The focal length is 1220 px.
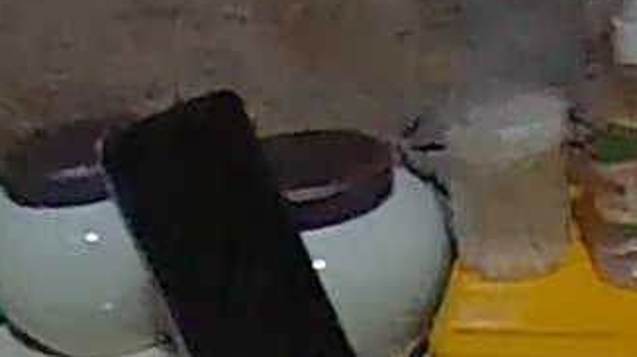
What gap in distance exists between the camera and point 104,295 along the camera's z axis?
63.7 cm

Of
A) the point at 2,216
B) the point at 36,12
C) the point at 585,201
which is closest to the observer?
the point at 585,201

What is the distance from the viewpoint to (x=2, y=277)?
2.140ft

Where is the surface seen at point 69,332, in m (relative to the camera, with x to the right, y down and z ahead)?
(-0.134, 0.083, 0.650)

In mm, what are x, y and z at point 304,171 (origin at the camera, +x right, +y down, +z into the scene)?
(-6, -3, 553)

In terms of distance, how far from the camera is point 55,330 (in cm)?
65.2

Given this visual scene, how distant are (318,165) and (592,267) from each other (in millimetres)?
131

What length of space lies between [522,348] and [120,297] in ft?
0.75

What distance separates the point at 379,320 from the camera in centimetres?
59.7

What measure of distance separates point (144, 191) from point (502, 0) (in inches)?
9.22

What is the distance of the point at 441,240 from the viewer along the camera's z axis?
592mm

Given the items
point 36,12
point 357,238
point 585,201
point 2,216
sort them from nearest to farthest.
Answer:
point 585,201
point 357,238
point 2,216
point 36,12

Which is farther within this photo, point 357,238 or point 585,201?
point 357,238

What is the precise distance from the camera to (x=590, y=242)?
21.08 inches

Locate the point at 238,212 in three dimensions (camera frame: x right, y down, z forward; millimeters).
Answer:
(-35, 15, 535)

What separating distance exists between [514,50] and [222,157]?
20.3cm

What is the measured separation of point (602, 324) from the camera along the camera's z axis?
19.82 inches

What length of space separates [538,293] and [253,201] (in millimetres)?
131

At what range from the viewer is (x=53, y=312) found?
0.65m

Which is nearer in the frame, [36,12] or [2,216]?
[2,216]

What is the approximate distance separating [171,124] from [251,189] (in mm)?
47

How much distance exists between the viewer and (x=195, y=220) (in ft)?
1.76
